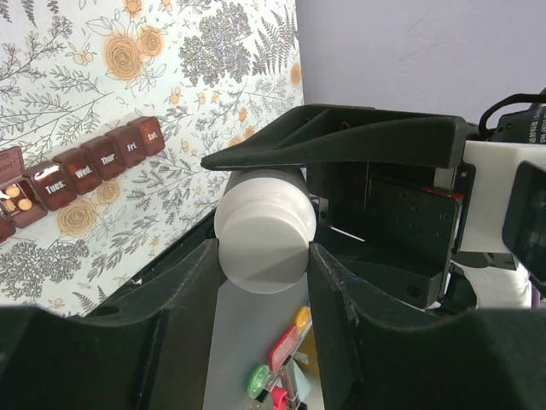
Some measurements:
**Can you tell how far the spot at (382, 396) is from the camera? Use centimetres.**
6.1 cm

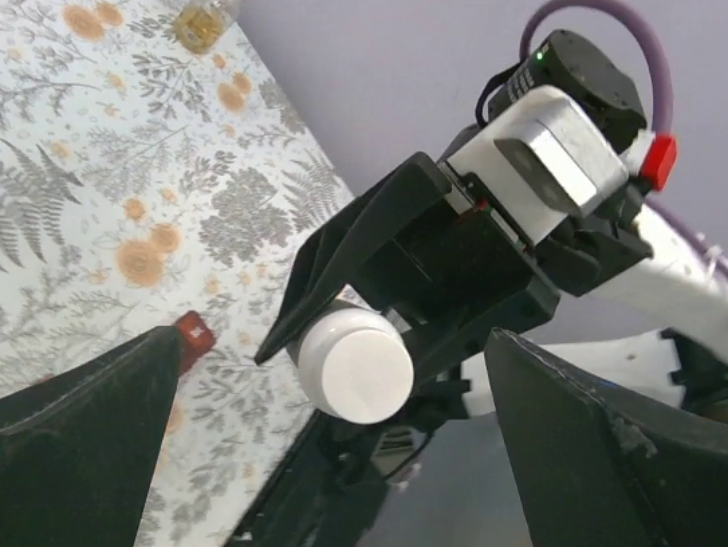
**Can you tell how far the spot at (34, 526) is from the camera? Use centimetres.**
7.7 cm

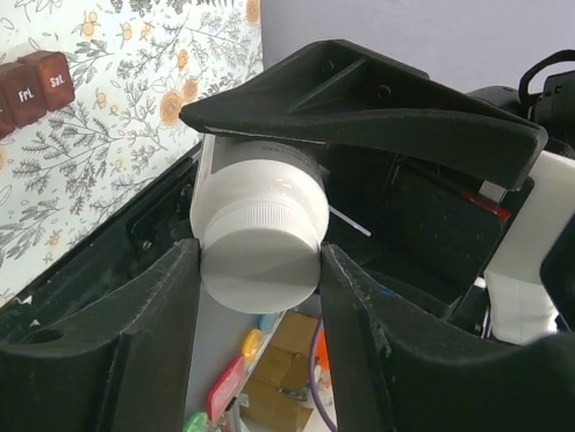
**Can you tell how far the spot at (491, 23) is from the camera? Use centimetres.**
57.2 cm

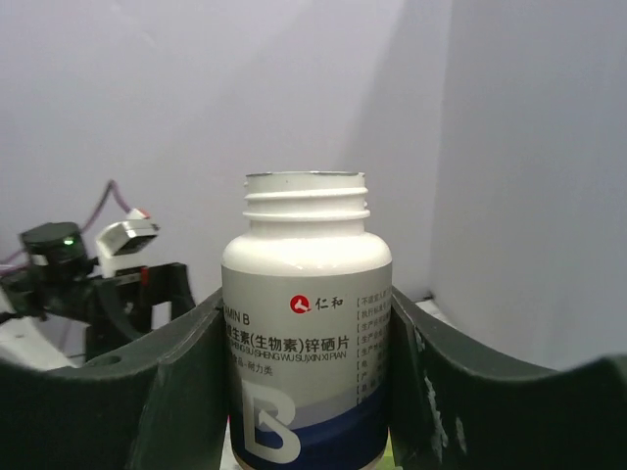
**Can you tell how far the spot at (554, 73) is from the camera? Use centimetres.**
60.5 cm

